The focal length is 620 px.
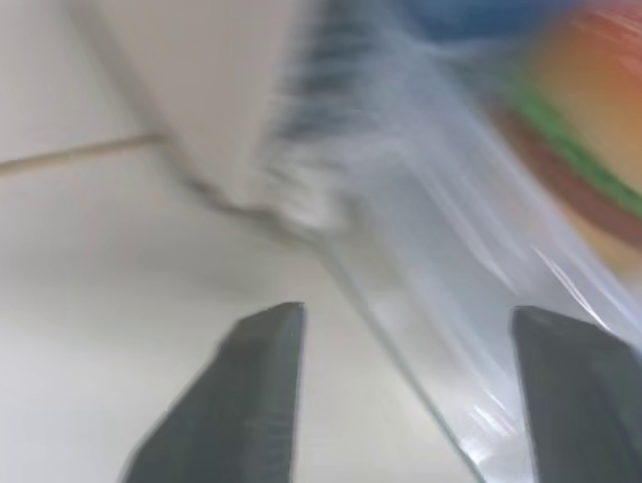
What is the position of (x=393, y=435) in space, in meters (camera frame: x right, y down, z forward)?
(0.023, 0.061, 0.189)

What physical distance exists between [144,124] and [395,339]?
0.13m

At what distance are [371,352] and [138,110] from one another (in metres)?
0.13

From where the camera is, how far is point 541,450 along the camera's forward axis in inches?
3.07

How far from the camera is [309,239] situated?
8.89 inches

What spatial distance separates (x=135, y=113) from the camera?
0.25 metres

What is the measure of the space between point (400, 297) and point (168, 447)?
0.16 metres

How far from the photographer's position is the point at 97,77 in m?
0.26

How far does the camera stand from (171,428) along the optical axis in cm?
6.9

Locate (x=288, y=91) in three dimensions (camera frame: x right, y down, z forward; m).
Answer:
(-0.009, -0.044, 0.188)

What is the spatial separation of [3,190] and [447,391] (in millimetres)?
164

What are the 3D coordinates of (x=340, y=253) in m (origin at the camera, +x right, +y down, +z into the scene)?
(0.007, 0.005, 0.225)

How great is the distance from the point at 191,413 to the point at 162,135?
19.0cm

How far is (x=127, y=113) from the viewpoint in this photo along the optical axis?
0.816 ft

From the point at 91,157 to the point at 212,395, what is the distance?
0.594ft

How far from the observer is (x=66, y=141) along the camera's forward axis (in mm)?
235

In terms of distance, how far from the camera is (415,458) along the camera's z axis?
18.5 centimetres

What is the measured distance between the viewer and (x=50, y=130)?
0.24m
